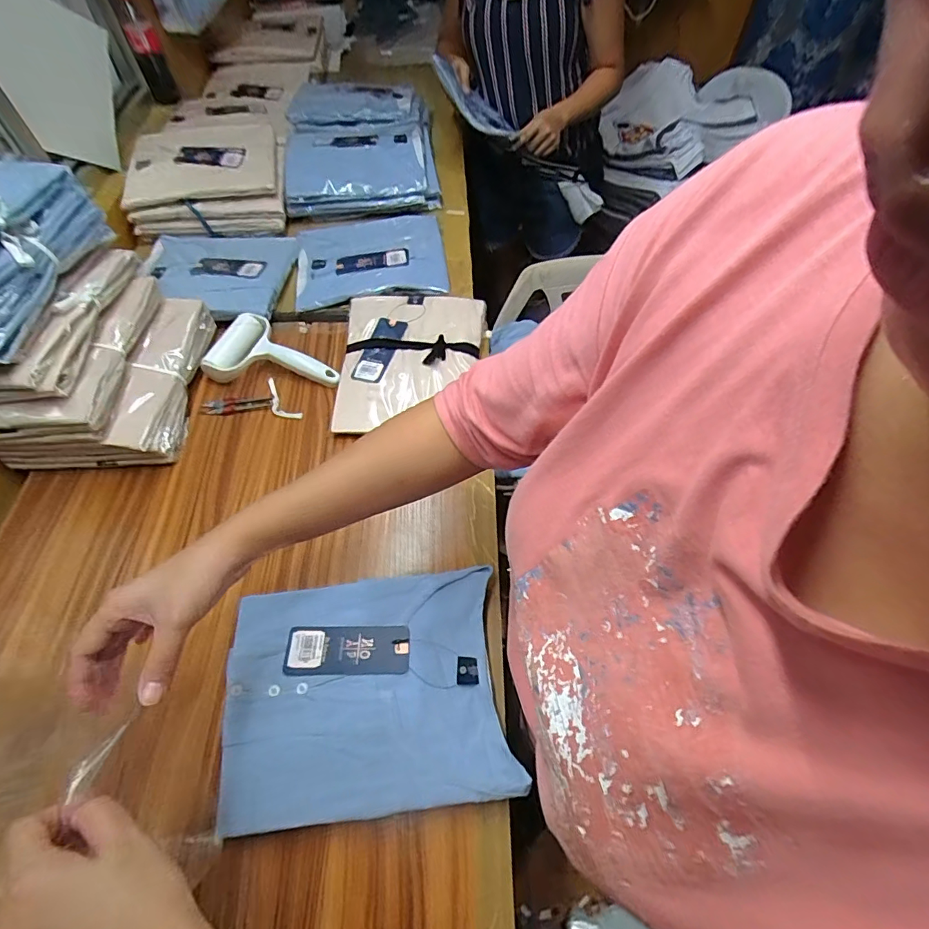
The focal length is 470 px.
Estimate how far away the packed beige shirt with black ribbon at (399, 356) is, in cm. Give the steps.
Opposite edges: (343, 357), (480, 357)
Physical size ~ 20.1 cm
Size in pixels = 480 - 343 = 137 px
Distance = focal length * physical size / size in pixels = 470 * 20.1 / 137 = 69.0 cm
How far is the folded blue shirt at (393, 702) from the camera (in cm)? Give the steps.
Opposite edges: (216, 822), (532, 778)
Physical size ~ 31.6 cm
Size in pixels = sqrt((532 - 216)**2 + (822 - 778)**2) = 319 px
Distance = focal length * physical size / size in pixels = 470 * 31.6 / 319 = 46.6 cm
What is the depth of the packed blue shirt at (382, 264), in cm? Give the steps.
Opposite edges: (297, 271), (445, 252)
Physical size ~ 25.3 cm
Size in pixels = sqrt((445 - 297)**2 + (271 - 252)**2) = 149 px
Distance = focal length * physical size / size in pixels = 470 * 25.3 / 149 = 79.8 cm
